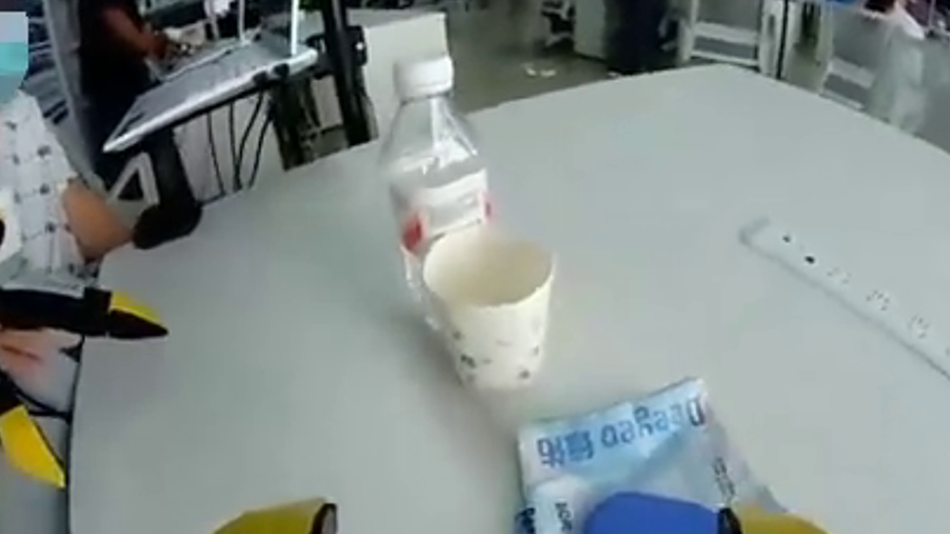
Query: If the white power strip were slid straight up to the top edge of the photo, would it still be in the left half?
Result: no
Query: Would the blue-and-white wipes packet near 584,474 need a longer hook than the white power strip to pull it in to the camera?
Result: no
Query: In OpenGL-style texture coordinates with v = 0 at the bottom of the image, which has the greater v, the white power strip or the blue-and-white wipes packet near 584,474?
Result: the white power strip
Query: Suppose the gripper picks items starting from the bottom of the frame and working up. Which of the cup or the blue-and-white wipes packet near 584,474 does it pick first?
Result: the blue-and-white wipes packet
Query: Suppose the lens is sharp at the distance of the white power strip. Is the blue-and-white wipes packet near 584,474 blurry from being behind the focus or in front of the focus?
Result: in front of the focus
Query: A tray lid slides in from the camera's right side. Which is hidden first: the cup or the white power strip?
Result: the white power strip
